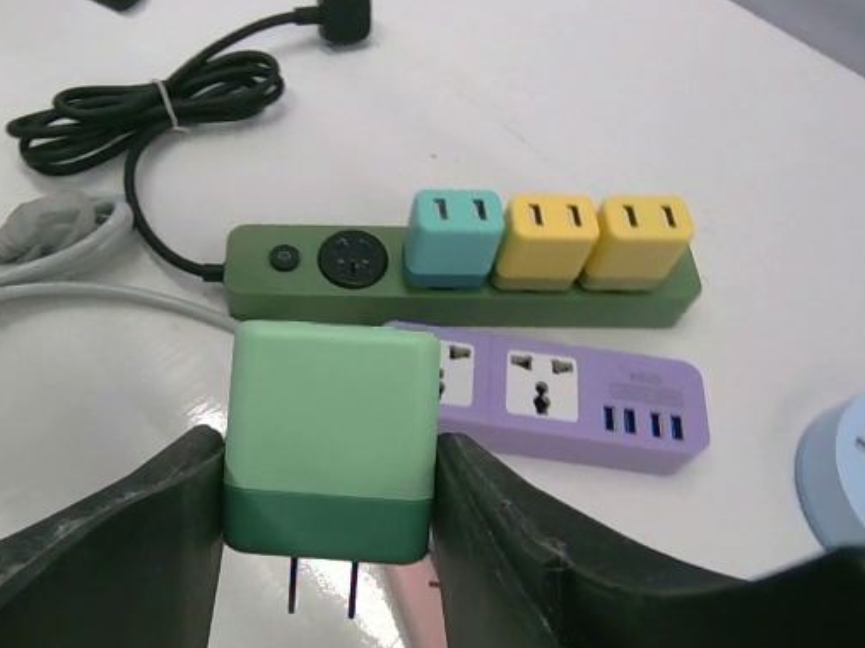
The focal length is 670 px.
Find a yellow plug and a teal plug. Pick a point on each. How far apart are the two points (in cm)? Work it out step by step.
Yellow plug: pixel (551, 238), depth ≈ 29.9 cm
Teal plug: pixel (455, 226), depth ≈ 29.9 cm
Difference across the image ≈ 4.3 cm
Depth difference = 29.9 - 29.9 = 0.0 cm
Total distance = √(difference across the image² + depth difference²) = √(4.3² + 0.0²) = 4.3 cm
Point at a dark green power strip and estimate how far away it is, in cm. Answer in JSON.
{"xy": [277, 281], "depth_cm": 34.1}
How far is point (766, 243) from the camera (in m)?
0.397
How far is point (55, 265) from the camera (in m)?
0.347
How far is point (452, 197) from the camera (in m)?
0.306
